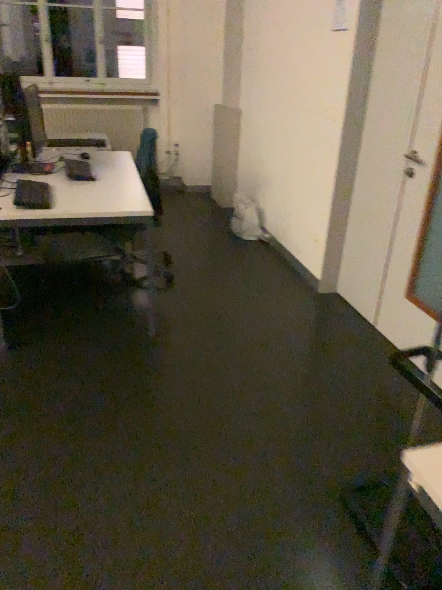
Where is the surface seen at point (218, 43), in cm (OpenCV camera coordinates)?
(-1, -247, 493)

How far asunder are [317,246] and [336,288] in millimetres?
306

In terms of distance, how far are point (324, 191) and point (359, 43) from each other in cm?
86

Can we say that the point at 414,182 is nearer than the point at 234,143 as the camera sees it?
Yes

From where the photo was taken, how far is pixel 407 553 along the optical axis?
45.7 inches

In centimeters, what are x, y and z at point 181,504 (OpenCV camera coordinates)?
(-13, 75, 170)

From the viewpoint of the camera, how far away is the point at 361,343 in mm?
2734

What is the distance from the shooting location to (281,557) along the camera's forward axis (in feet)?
5.05

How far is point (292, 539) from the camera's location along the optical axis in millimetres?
1600

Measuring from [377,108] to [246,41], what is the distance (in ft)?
7.03

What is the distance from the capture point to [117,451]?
191 cm

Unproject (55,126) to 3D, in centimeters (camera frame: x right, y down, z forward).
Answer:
(-149, -146, 441)

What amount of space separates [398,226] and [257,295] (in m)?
1.02

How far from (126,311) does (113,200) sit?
28.1 inches

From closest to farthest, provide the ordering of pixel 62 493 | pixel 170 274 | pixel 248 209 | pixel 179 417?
pixel 62 493 < pixel 179 417 < pixel 170 274 < pixel 248 209

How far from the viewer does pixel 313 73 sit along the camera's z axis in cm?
316

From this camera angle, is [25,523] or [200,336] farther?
[200,336]

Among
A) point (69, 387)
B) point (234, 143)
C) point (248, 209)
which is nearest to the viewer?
point (69, 387)

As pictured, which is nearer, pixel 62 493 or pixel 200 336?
pixel 62 493

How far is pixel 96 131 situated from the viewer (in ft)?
15.4

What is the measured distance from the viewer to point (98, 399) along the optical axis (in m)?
2.20

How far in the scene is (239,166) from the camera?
472 centimetres

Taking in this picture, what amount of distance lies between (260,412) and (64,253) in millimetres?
2196
